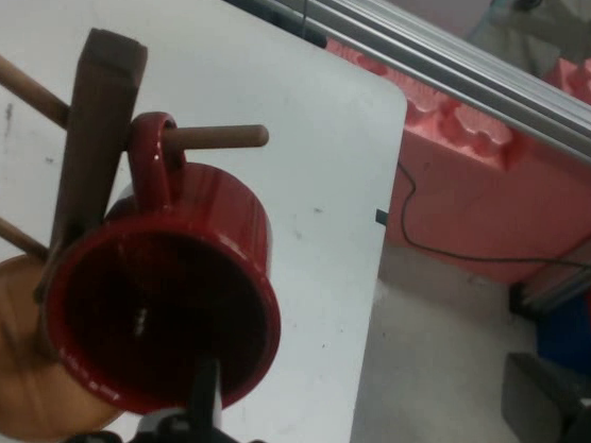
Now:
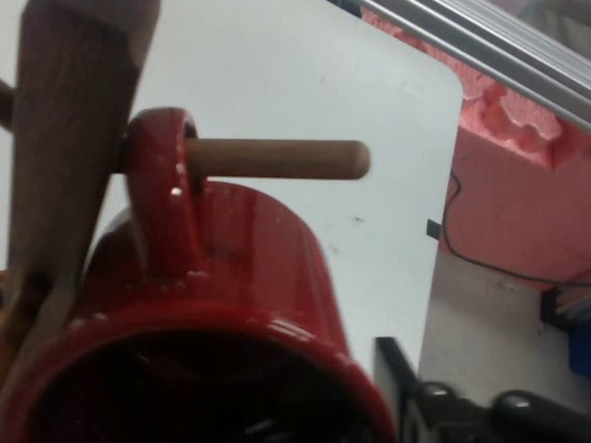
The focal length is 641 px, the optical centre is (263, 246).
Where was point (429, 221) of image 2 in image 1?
[378, 210]
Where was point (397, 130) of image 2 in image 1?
[350, 137]
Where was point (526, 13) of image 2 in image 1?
[474, 33]
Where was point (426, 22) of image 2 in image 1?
[381, 46]
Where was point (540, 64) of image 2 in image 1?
[483, 78]
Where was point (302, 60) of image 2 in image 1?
[269, 82]
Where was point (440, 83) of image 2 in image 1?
[387, 97]
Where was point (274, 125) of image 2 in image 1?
hidden
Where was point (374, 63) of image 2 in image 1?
[330, 82]
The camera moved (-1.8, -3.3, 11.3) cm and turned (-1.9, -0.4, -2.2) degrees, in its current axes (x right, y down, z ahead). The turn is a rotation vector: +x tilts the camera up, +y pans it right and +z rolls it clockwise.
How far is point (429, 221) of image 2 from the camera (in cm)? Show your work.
In image 1: (378, 210)
Lens distortion: small
Corrected for the turn = (378, 210) rotated by (1.9, 0.4, 2.2) degrees = (385, 193)
Disparity in x = 385 - 429 = -44 px
Pixels from centre = 385 - 263 = 122 px
Depth = (focal length × move right - pixels from centre × move ahead) / disparity = (641 × (-1.8) - 122 × 11.3) / (-44) = (-1153.8 - 1378.6) / (-44) = -2532.4 / (-44) = 57.6 cm
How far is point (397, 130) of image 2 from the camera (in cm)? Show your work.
In image 1: (350, 137)
Lens distortion: small
Corrected for the turn = (350, 137) rotated by (1.9, 0.4, 2.2) degrees = (360, 118)
Disparity in x = 360 - 397 = -37 px
Pixels from centre = 360 - 263 = 97 px
Depth = (focal length × move right - pixels from centre × move ahead) / disparity = (641 × (-1.8) - 97 × 11.3) / (-37) = (-1153.8 - 1096.1) / (-37) = -2249.9 / (-37) = 60.8 cm
